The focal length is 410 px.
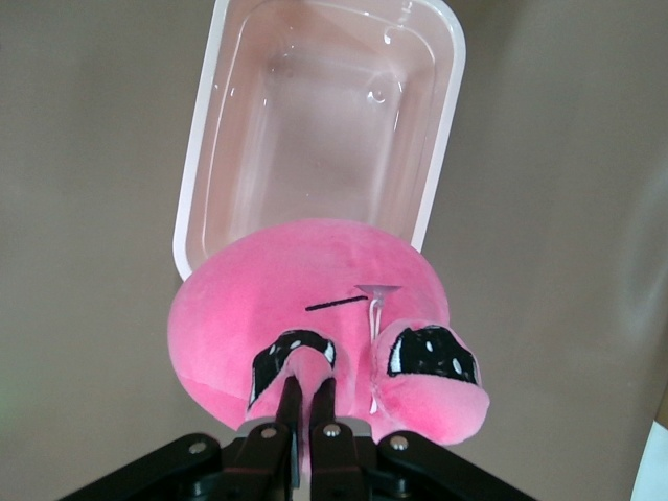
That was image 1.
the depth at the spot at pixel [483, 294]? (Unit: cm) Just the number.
54.2

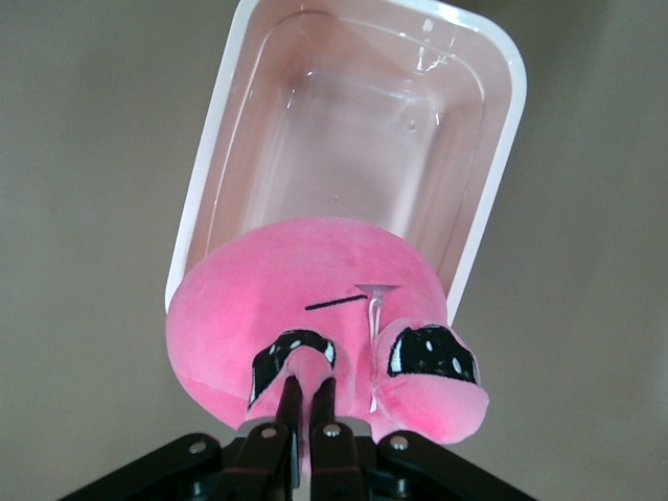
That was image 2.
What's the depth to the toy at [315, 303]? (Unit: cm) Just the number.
20.1

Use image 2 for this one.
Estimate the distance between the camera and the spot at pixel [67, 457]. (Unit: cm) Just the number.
48.8

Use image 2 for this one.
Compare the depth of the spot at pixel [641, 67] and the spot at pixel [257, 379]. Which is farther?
spot at pixel [641, 67]

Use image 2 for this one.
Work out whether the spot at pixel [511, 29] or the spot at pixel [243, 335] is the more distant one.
spot at pixel [511, 29]

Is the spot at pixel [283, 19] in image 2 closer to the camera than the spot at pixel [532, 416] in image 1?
Yes

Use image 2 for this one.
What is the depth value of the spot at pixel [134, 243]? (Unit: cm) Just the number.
45.4

